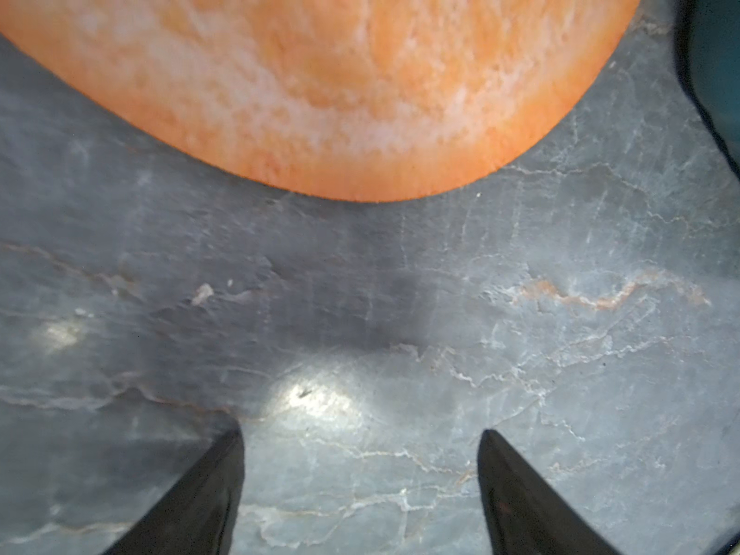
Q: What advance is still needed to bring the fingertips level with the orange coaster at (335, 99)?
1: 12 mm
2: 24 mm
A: 2
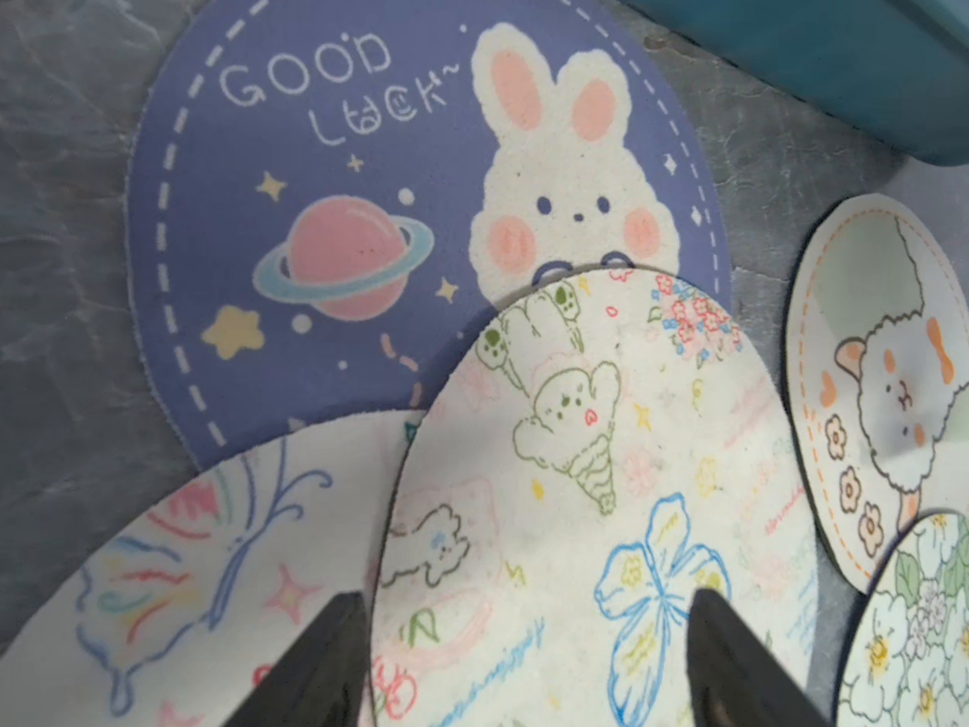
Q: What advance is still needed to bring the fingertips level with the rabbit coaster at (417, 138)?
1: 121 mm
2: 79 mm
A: 2
